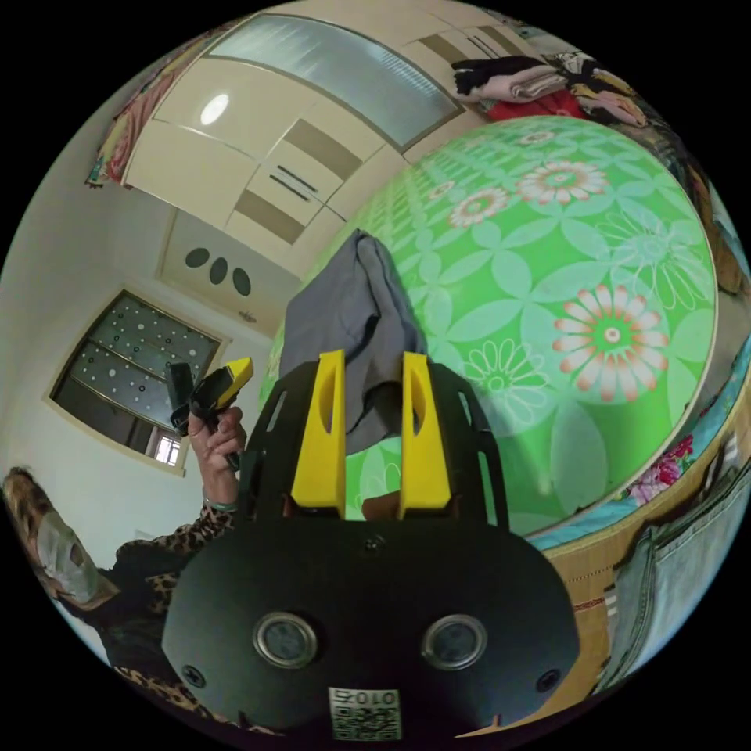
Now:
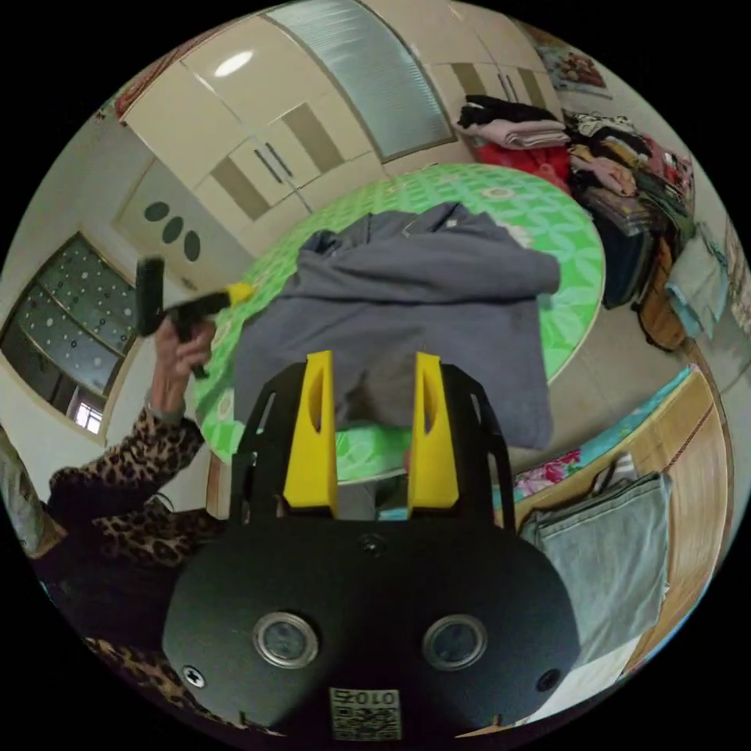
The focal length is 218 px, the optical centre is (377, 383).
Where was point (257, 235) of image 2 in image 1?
[299, 257]
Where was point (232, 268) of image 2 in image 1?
[284, 293]
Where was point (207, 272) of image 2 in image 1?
[262, 303]
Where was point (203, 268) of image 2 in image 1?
[257, 300]
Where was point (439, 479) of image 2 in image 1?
moved
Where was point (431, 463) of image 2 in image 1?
moved
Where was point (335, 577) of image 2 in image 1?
on the gripper
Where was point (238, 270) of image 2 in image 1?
[291, 296]
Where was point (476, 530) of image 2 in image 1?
on the gripper
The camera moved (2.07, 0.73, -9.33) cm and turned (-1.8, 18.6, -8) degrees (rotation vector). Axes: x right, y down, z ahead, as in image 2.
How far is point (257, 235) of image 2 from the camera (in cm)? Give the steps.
In image 1: (299, 257)
Lens distortion: too large to triangulate
Estimated depth ≈ 108.5 cm
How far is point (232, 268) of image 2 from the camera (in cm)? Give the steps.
In image 1: (284, 293)
Lens distortion: too large to triangulate
Estimated depth ≈ 179.1 cm
